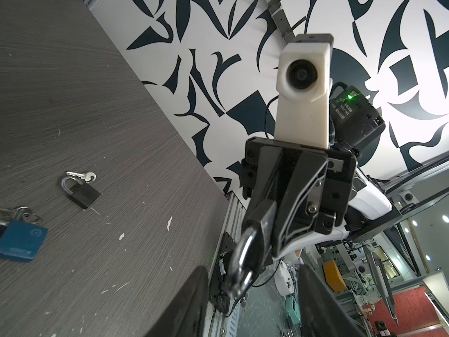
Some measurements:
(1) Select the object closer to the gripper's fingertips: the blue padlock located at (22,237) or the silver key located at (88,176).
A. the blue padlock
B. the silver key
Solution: A. the blue padlock
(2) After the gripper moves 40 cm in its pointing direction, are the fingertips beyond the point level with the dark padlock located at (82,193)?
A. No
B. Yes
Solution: B. Yes
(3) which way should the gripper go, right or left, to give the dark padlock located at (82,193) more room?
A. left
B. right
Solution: B. right
